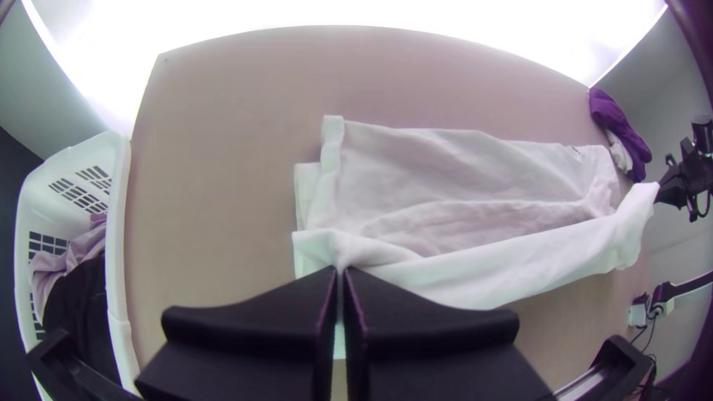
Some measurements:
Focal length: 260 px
| the shirt located at (461, 178) z distance from camera | 9.2 inches |
| pixel (147, 99) observed depth | 10.2 inches |
| the shirt located at (461, 178) distance from pixel (147, 99) | 16.0 inches |
